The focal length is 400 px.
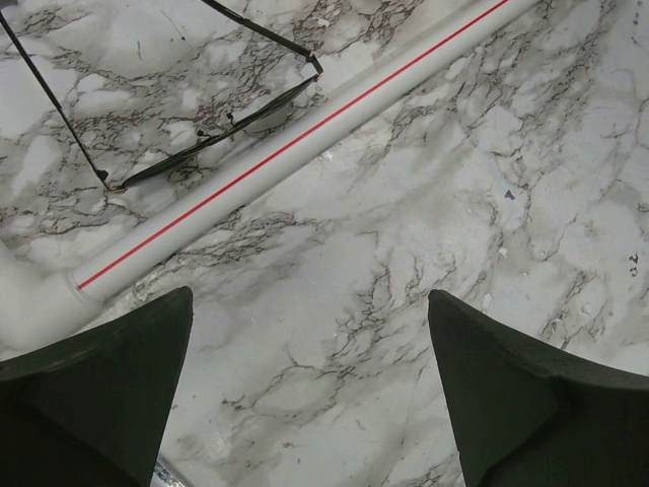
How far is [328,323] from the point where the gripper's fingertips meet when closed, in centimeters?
14.0

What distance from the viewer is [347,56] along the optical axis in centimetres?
29.2

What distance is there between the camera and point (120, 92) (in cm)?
25.8

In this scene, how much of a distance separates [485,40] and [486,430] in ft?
1.053

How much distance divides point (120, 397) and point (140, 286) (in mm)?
176

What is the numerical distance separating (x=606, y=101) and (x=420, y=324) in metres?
0.259

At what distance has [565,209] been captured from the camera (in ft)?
1.089

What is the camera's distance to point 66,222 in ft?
0.816

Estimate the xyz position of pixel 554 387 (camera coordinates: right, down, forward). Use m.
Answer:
(0.039, 0.024, 0.067)

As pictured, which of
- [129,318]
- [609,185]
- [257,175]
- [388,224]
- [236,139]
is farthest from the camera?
[609,185]

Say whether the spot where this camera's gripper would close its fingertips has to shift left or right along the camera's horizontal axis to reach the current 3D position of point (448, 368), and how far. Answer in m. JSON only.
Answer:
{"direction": "right", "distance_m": 0.045}

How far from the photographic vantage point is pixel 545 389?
7.0 cm

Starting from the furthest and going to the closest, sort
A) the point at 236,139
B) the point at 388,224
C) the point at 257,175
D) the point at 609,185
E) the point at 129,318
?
the point at 609,185 > the point at 388,224 > the point at 236,139 > the point at 257,175 > the point at 129,318

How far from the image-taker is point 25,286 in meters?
0.217

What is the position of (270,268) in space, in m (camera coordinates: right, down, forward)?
(-0.040, 0.014, 0.276)

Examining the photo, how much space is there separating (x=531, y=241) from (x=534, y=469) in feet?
0.932

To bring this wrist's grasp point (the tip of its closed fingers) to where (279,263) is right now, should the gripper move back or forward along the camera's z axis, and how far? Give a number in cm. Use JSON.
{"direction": "forward", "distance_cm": 12.9}

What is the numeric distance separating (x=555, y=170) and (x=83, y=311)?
362mm

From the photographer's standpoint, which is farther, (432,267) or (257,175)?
(432,267)

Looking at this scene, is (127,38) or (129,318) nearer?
(129,318)

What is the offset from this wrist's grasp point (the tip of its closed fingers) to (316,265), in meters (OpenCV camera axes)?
(-0.001, -0.007, 0.134)

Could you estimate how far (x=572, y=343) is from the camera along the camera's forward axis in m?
0.330

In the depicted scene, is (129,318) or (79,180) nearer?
(129,318)

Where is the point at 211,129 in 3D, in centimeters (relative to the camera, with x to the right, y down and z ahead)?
(-7.9, -8.1, 27.0)

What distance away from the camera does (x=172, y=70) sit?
265mm

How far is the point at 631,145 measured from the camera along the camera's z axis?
0.349 metres

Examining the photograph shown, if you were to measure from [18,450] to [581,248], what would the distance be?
1.249ft
